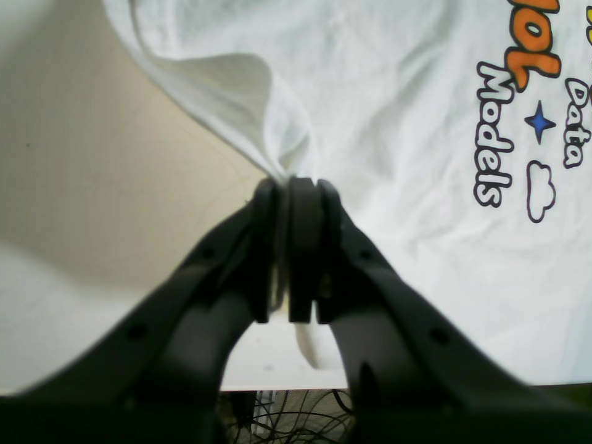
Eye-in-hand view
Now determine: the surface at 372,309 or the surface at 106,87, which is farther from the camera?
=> The surface at 106,87
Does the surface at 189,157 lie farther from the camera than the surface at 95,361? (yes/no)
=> Yes
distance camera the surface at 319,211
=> About 96 mm
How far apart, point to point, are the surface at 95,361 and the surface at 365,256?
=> About 61 mm
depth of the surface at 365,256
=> About 85 mm
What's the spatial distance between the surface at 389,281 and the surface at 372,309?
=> About 7 mm
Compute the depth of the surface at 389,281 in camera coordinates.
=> About 76 mm
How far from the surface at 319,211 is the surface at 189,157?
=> About 98 mm
